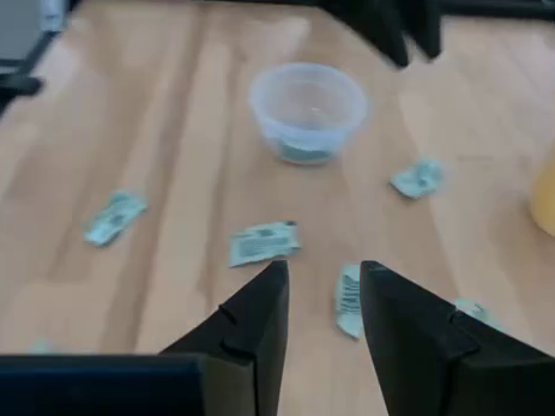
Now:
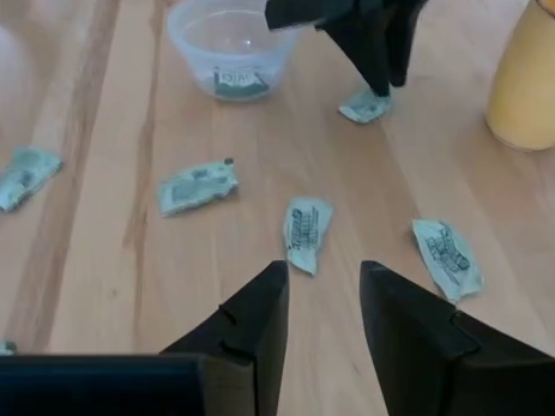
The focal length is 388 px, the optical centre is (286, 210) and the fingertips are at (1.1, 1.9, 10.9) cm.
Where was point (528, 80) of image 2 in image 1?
out of view
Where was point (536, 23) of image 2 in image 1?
out of view
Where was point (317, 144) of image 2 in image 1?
[369, 214]
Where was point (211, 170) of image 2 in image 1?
[274, 230]
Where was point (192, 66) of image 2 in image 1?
[263, 127]
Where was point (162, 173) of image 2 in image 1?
[231, 228]
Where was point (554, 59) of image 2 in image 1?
out of view
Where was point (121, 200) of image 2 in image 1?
[195, 249]
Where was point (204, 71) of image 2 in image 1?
[276, 137]
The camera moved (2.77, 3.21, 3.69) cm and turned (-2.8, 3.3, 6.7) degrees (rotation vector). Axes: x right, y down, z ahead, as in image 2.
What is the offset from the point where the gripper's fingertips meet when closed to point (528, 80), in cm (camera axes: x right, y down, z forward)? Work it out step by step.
Match in image 1: out of view, so can't triangulate
Estimated depth ≈ 26.8 cm
Right of the camera ≈ 16.9 cm
Down from the camera ≈ -9.1 cm
Offset = (right, down, depth) − fingertips = (16.9, -9.1, 26.8) − (1.1, 1.9, 10.9) = (15.8, -11.0, 15.9) cm
Is that point where the fingertips would close? no
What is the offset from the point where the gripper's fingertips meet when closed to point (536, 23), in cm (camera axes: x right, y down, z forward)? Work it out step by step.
Match in image 1: out of view, so can't triangulate
Estimated depth ≈ 24.8 cm
Right of the camera ≈ 16.2 cm
Down from the camera ≈ -12.1 cm
Offset = (right, down, depth) − fingertips = (16.2, -12.1, 24.8) − (1.1, 1.9, 10.9) = (15.1, -14.0, 13.9) cm
Is that point where the fingertips would close? no
